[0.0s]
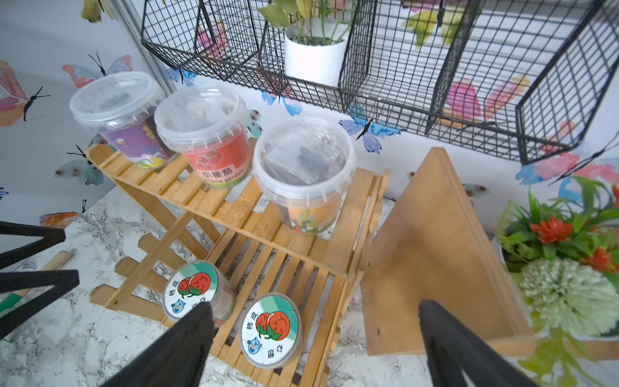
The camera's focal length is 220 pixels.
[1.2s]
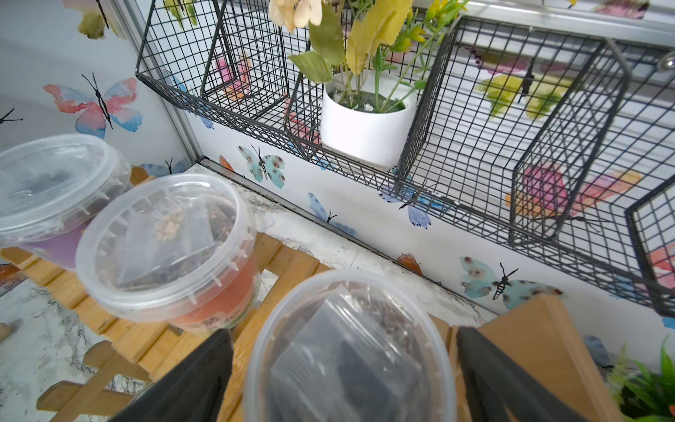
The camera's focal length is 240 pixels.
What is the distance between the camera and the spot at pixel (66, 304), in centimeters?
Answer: 15.1 centimetres
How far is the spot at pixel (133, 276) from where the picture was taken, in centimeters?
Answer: 9.4 centimetres
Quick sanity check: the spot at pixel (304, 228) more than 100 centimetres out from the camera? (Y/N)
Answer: N
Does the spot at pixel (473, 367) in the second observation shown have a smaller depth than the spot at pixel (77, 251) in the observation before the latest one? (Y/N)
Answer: Y
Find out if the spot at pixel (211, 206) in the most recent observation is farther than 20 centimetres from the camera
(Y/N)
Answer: N
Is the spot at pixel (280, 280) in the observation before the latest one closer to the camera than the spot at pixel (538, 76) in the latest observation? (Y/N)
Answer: N
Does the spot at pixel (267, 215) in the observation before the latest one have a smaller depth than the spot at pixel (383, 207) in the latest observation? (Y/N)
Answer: Y
